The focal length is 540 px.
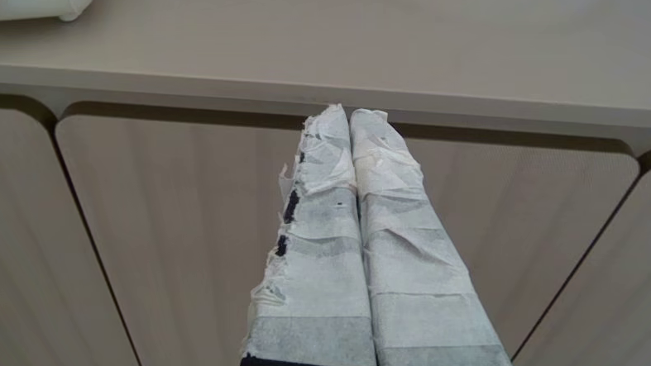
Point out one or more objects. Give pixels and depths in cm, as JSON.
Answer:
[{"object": "cabinet doors", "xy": [186, 269], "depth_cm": 47.4}]

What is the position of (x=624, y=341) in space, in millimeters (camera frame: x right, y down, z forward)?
(292, 154, 543)

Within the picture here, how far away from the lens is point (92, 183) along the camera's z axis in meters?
0.397

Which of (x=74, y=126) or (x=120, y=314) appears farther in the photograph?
(x=120, y=314)

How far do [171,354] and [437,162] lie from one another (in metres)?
0.390

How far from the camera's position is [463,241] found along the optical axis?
43.7cm

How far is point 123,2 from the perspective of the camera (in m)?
0.384

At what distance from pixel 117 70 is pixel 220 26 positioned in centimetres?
8.1

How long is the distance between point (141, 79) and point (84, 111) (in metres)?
0.053

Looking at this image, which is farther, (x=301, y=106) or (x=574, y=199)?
(x=574, y=199)

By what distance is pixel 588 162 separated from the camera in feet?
1.219

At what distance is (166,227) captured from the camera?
0.432m

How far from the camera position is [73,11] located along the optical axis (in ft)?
1.097

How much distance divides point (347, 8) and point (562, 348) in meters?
0.403

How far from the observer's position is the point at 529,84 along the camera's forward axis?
353mm

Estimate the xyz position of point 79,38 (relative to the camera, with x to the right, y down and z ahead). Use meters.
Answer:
(-0.164, -0.097, 0.350)

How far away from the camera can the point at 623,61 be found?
381 mm

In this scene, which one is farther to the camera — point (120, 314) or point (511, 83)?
point (120, 314)
